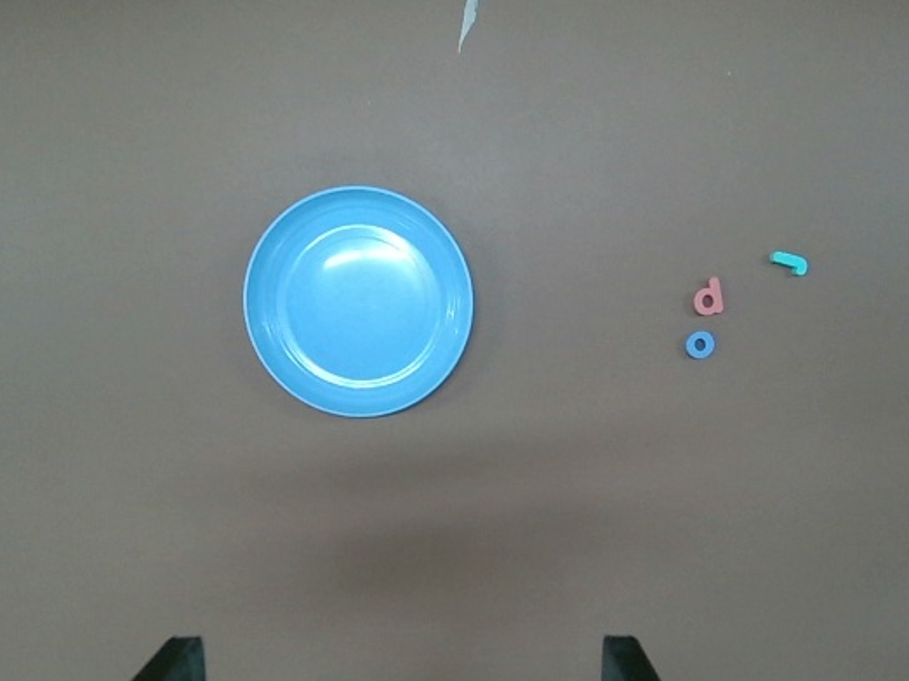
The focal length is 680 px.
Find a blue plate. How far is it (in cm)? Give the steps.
Pixel: (357, 292)
Endpoints: (358, 186), (358, 416)
Span in pixels = 416 - 186 = 230 px
Actual span ≈ 19.8 cm
Distance = focal length · actual span / span in pixels = 680 · 19.8 / 230 = 58.5 cm
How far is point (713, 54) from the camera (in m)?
0.574
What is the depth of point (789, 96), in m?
0.579
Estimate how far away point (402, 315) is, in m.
0.601
